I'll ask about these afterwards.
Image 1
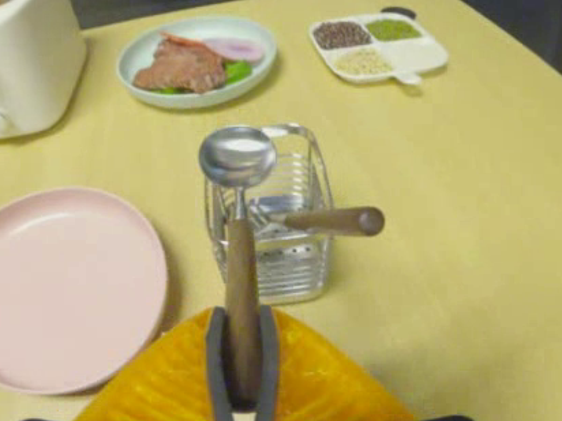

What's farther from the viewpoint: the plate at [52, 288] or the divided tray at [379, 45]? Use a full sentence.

Between the plate at [52, 288] and the divided tray at [379, 45], the more distant from the lens is the divided tray.

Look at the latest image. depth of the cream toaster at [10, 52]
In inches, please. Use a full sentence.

The range from the camera to the cream toaster at [10, 52] is 14.7in.

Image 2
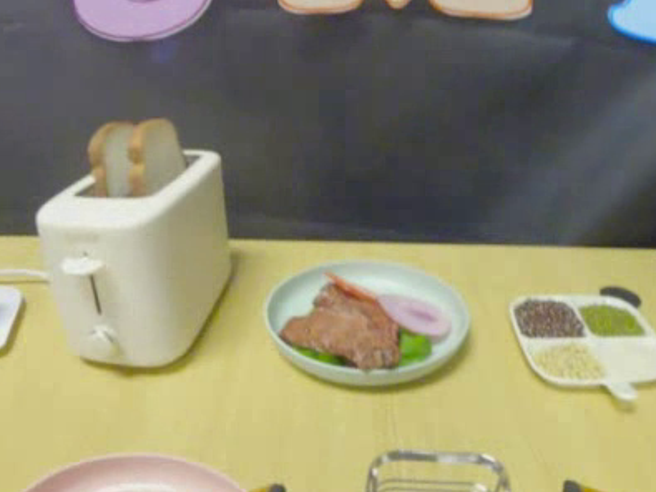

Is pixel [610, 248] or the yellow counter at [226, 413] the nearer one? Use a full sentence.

When pixel [610, 248] and the yellow counter at [226, 413] are compared by distance to the camera, the closer is the yellow counter at [226, 413].

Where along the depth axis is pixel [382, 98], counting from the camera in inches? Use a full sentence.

The camera sees pixel [382, 98] at a depth of 30.1in.

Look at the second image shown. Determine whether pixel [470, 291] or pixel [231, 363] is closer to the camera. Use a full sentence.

Measured from the camera, the closer of pixel [470, 291] and pixel [231, 363] is pixel [231, 363].

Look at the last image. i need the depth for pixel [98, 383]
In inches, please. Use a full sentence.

The distance from the camera to pixel [98, 383] is 18.6in.

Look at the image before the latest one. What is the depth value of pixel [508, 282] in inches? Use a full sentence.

Pixel [508, 282] has a depth from the camera of 12.6in.

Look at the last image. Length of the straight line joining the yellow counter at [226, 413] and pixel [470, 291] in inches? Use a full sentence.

Measured point to point, the yellow counter at [226, 413] and pixel [470, 291] are 13.1in apart.

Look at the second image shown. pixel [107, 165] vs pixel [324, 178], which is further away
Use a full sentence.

Of the pair pixel [107, 165] and pixel [324, 178], the one farther out is pixel [324, 178].

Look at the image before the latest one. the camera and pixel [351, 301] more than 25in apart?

No

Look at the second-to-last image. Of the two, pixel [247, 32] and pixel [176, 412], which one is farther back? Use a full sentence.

From the camera's viewpoint, the farther of pixel [247, 32] and pixel [176, 412] is pixel [247, 32].

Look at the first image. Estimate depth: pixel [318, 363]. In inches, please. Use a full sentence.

The estimated depth of pixel [318, 363] from the camera is 4.7in.

